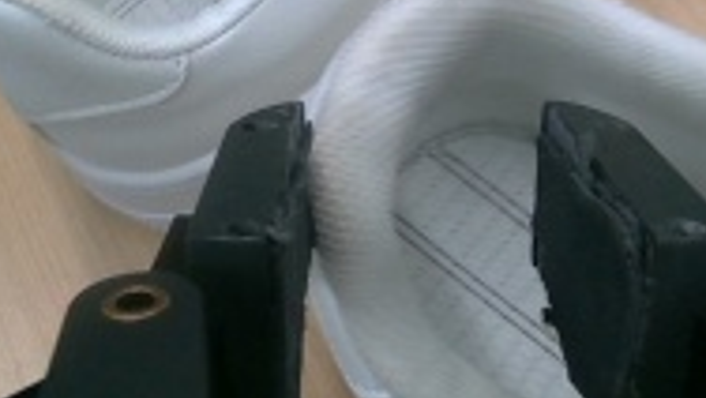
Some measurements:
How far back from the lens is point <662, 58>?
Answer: approximately 12.5 centimetres
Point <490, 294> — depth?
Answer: approximately 20.2 centimetres
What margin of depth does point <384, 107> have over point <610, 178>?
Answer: approximately 2.0 centimetres
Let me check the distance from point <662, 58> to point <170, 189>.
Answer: approximately 11.6 centimetres
